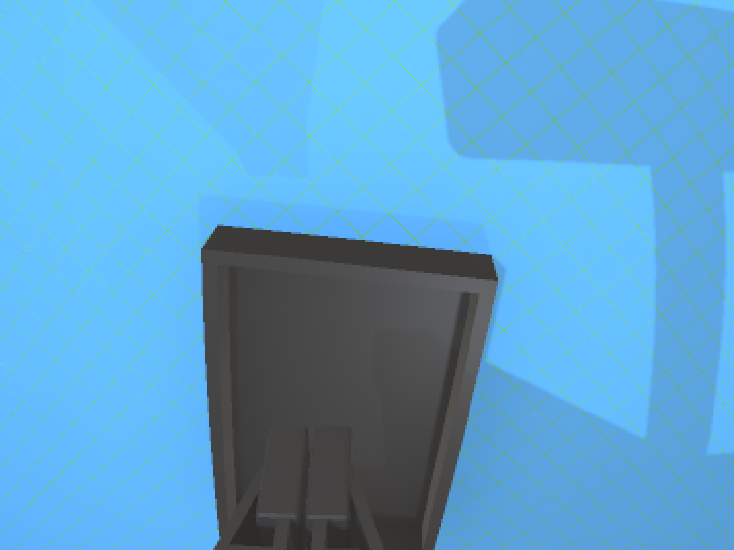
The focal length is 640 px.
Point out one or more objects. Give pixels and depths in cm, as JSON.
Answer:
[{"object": "tray", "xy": [346, 363], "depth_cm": 19.8}]

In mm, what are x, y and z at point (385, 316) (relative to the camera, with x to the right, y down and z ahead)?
(6, 12, 190)

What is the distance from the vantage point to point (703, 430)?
0.683 feet

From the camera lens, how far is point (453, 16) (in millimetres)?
153

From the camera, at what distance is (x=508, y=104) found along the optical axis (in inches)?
6.39

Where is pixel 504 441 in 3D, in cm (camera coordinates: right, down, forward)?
(4.8, 5.8, 21.3)

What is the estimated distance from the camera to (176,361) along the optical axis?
0.675 feet

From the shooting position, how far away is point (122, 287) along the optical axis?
0.637 ft

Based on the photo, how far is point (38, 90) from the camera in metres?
0.166

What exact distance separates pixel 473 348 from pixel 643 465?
0.097 meters

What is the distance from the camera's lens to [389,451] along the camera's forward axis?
0.702 ft

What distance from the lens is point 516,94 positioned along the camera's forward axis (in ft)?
0.528
